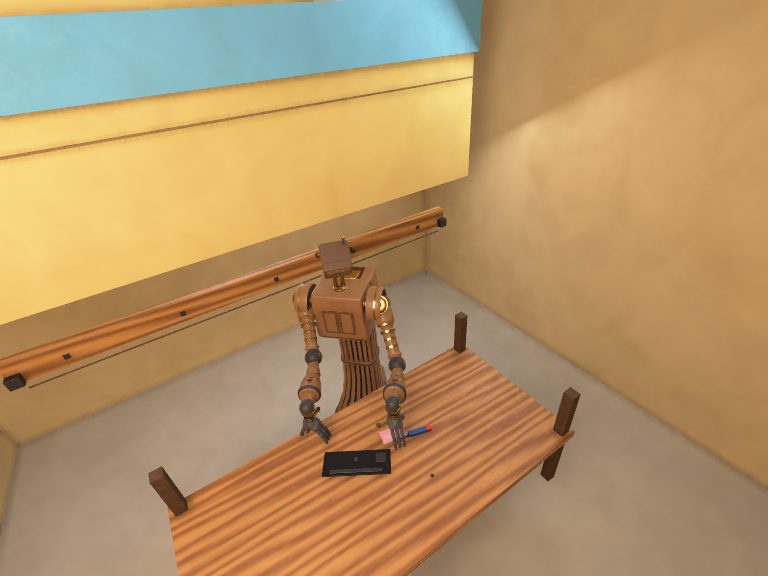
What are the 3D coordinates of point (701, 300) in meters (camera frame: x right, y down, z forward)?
(1.932, 0.076, 2.310)

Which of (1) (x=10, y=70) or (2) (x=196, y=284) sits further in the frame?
(2) (x=196, y=284)

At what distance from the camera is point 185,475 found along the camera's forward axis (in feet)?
9.046

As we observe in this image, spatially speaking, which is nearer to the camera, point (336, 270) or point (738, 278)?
point (336, 270)

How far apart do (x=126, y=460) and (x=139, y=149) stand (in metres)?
2.418

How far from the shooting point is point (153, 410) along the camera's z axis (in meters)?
3.278

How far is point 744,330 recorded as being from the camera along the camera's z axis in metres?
2.179

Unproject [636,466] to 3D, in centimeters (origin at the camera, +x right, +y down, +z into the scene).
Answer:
(170.7, 120.7, 256.6)

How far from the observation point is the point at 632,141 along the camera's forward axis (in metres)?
2.311

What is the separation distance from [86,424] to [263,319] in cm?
166.4

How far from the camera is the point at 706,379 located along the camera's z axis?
245.2 cm

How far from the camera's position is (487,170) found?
11.045 feet

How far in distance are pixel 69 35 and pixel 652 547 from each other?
147.22 inches

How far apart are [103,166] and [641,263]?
311.0 cm

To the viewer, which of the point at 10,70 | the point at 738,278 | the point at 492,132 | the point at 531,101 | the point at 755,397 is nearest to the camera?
the point at 10,70

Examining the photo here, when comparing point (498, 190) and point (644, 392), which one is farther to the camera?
point (498, 190)

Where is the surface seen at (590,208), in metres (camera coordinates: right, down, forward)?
(1.464, -0.564, 2.691)

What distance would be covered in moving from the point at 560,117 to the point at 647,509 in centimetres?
259.8

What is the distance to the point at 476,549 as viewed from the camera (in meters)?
2.233

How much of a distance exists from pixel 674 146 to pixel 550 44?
104.2 centimetres

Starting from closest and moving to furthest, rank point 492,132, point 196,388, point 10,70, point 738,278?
point 10,70 < point 738,278 < point 492,132 < point 196,388

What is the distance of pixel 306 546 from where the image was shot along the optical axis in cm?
160.7

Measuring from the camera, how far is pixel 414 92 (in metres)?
2.386
